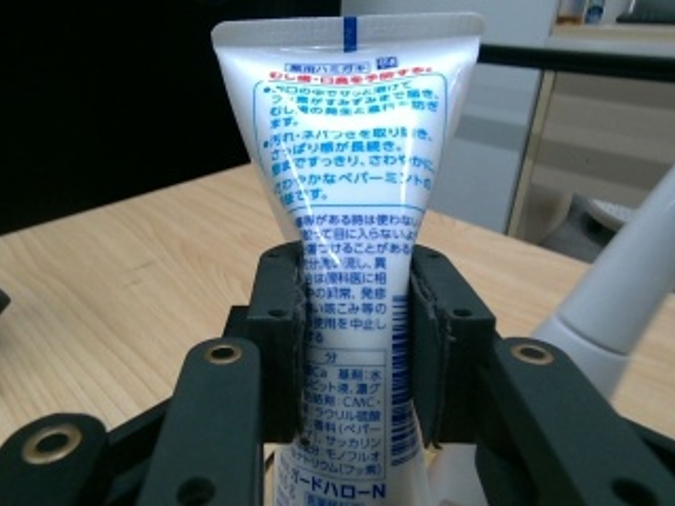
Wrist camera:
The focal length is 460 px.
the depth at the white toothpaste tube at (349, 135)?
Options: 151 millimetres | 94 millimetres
94 millimetres
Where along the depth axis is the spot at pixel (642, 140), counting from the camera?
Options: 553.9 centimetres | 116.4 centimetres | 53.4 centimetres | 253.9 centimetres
116.4 centimetres
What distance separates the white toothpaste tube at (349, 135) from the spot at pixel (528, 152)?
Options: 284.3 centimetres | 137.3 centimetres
137.3 centimetres
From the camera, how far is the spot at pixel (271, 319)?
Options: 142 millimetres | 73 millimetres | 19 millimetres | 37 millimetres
73 millimetres
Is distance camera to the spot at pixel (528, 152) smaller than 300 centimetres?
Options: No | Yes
Yes
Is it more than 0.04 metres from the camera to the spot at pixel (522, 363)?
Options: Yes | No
Yes
